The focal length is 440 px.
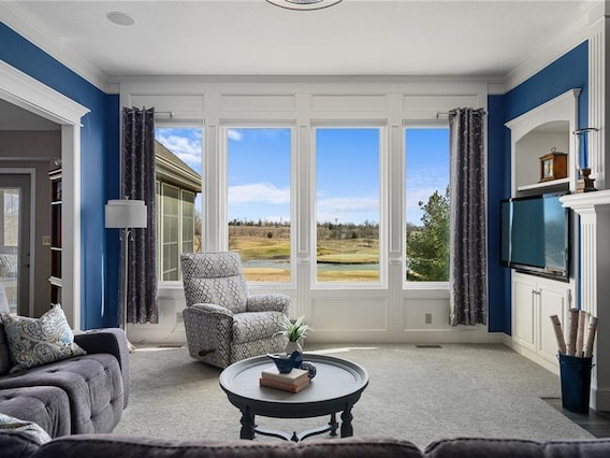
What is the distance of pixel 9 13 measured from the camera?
328 centimetres

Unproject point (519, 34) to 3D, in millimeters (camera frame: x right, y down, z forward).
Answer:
(1888, -1709, 3833)

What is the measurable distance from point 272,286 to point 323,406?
2.91 metres

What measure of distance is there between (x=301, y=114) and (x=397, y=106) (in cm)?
110

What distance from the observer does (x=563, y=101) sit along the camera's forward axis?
12.4 ft

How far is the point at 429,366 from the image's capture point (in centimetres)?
409

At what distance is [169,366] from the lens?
407cm

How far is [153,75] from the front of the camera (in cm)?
493

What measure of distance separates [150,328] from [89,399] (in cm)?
265

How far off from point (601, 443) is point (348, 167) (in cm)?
441

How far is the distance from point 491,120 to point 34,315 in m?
6.37

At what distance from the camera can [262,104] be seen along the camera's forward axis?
4970 mm

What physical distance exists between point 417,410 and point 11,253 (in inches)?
228

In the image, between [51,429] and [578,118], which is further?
[578,118]

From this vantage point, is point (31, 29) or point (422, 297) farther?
point (422, 297)

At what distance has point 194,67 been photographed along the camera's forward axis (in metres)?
4.66

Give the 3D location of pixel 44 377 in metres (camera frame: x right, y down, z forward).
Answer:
(-1.38, 0.79, 2.30)

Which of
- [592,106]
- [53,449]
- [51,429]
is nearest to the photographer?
[53,449]

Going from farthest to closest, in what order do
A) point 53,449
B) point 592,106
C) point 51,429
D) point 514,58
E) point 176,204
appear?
1. point 176,204
2. point 514,58
3. point 592,106
4. point 51,429
5. point 53,449

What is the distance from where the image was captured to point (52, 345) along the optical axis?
2605mm

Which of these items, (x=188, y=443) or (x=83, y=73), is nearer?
(x=188, y=443)

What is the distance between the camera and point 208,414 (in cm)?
298

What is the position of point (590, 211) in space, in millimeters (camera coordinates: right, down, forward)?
(2064, -128, 3147)
